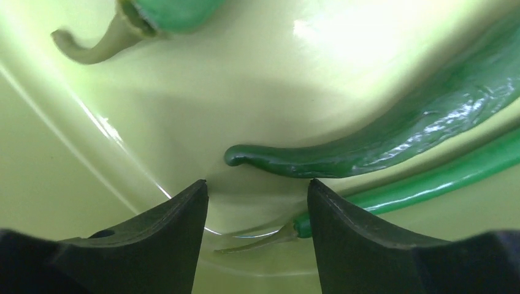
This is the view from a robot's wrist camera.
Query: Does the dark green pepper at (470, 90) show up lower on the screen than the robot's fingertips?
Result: no
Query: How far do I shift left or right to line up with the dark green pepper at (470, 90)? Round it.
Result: right 9 centimeters
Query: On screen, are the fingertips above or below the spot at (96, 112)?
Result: below
